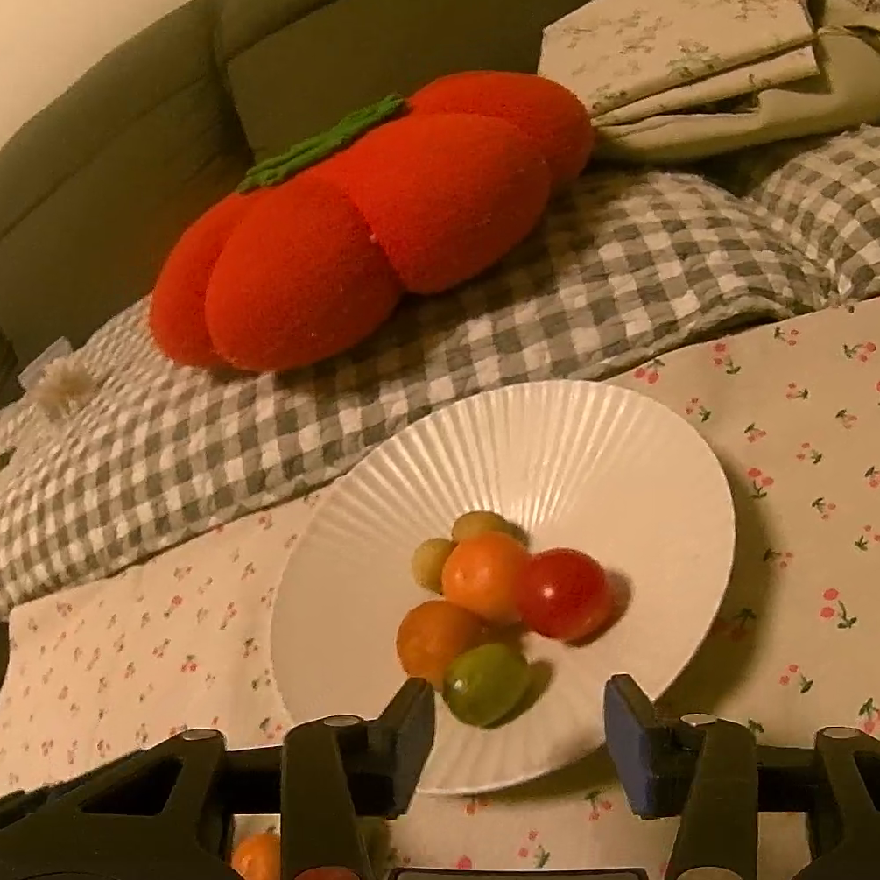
[request] For grasp planning: is the width of the green fruit at (x=482, y=686) less than 1.6 centimeters?
A. No
B. Yes
[reply] A.
[request] Is the tomato at (x=565, y=592) less wide than 6 centimeters?
A. No
B. Yes
[reply] B.
[request] If the white ribbed plate at (x=594, y=469) were slid to the green fruit at (x=482, y=686), which way would it move in the image, down or up?
A. down
B. up
[reply] A.
[request] Identify the direction, left or right, in which the white ribbed plate at (x=594, y=469) must move to be horizontally centred in the picture.
A. left
B. right
[reply] A.
[request] For the green fruit at (x=482, y=686) to reach the location of the tomato at (x=565, y=592), what distances along the camera's left/right, up/down and forward/back are needed?
A. left by 3 centimeters, up by 3 centimeters, forward by 1 centimeter
B. right by 3 centimeters, up by 3 centimeters, forward by 1 centimeter
C. left by 3 centimeters, down by 3 centimeters, forward by 1 centimeter
D. right by 3 centimeters, down by 3 centimeters, forward by 1 centimeter
[reply] B.
